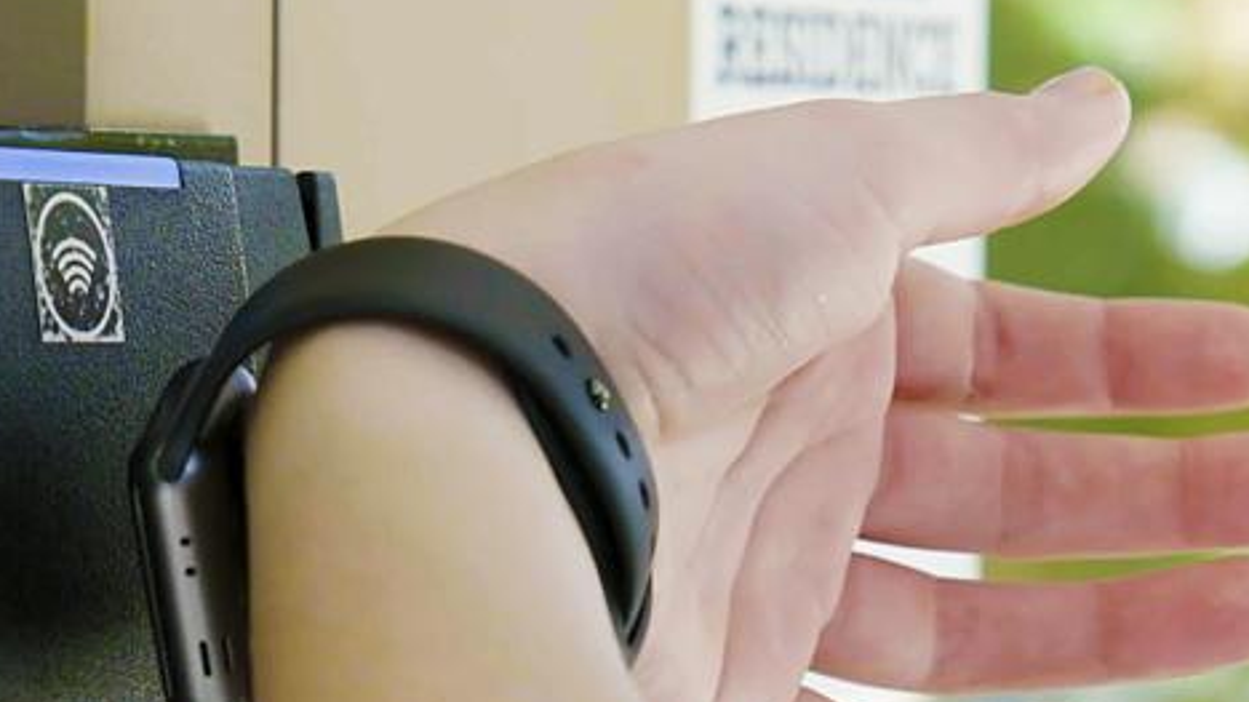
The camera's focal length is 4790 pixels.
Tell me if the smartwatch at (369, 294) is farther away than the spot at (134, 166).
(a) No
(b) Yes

a

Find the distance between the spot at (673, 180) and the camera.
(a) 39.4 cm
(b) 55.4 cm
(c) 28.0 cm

b

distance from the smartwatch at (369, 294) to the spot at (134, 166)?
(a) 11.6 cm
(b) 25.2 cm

a

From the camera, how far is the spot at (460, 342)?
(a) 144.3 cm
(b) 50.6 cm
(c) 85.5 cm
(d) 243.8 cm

b

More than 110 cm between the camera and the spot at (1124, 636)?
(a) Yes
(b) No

b

